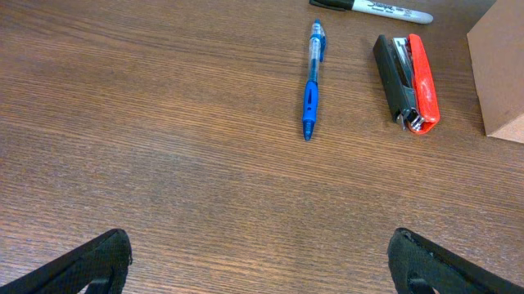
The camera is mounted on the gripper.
Which direction, left or right, do you sweep the red-and-black stapler to get it closer to the gripper, as the camera sees it? -> Left.
If the arm jogs its gripper a bit to the right in the camera image, does that move it away from or toward the red-and-black stapler? -> Toward.
